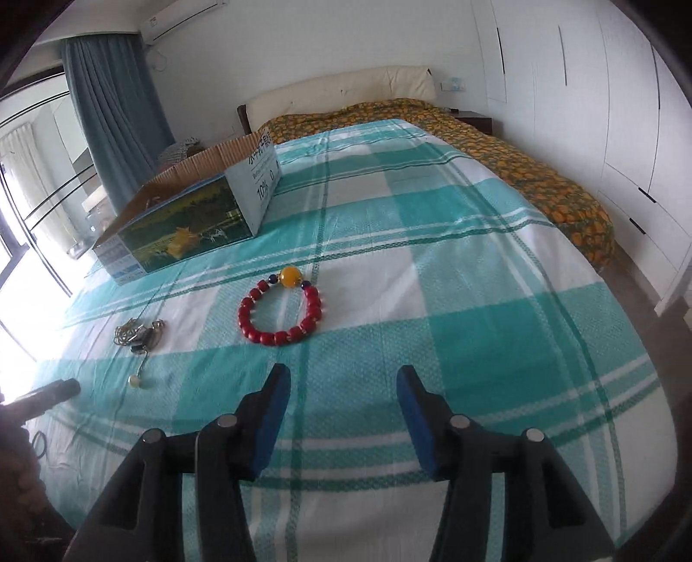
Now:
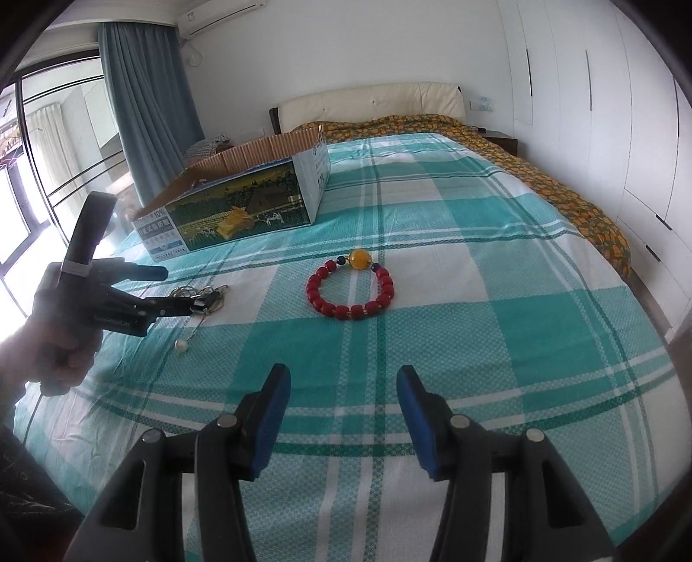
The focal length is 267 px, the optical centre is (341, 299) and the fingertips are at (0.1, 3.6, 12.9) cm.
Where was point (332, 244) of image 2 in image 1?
[270, 259]
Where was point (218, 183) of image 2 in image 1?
[159, 207]
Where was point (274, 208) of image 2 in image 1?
[215, 224]
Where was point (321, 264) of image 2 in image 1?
[254, 284]
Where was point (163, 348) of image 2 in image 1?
[123, 377]
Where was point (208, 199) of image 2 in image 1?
[154, 223]
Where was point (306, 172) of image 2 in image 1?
[242, 185]
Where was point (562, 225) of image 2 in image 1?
[526, 214]
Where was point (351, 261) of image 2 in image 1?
[281, 280]
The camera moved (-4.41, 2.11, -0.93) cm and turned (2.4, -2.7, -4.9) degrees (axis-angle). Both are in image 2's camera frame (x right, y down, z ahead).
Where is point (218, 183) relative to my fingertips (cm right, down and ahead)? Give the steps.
Same point in image 1: (159, 207)
Lens distortion: too large to triangulate
Depth by eye ≈ 25.8 cm
Right of the camera ≈ -13.9 cm
Down from the camera ≈ -13.1 cm
From the fingertips = (right, down, depth) − fingertips = (-13.9, -13.1, 25.8) − (0.1, 3.6, 12.9) = (-14.0, -16.7, 12.9) cm
Between the fingers? no
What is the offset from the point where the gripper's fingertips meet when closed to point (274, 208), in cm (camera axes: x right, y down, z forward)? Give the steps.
Same point in image 1: (215, 224)
Lens distortion: too large to triangulate
Depth by eye ≈ 28.4 cm
Right of the camera ≈ -7.6 cm
Down from the camera ≈ -10.4 cm
From the fingertips = (right, down, depth) − fingertips = (-7.6, -10.4, 28.4) − (0.1, 3.6, 12.9) = (-7.7, -14.0, 15.5) cm
Between the fingers? no
